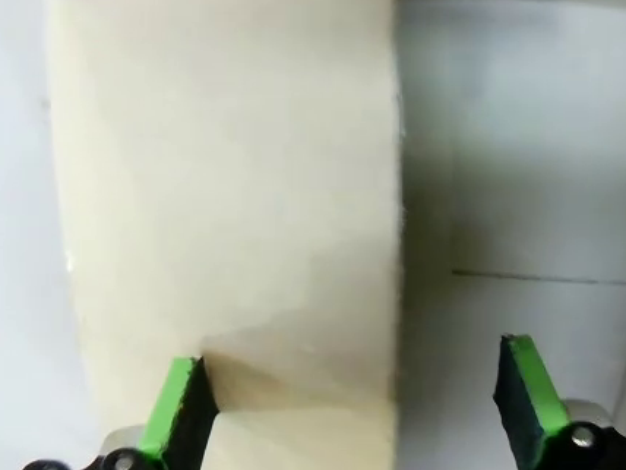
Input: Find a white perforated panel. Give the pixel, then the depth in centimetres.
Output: I can't find the white perforated panel in this picture.
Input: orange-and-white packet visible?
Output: No.
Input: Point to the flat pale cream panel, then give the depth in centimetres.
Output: (228, 207), 15.1 centimeters
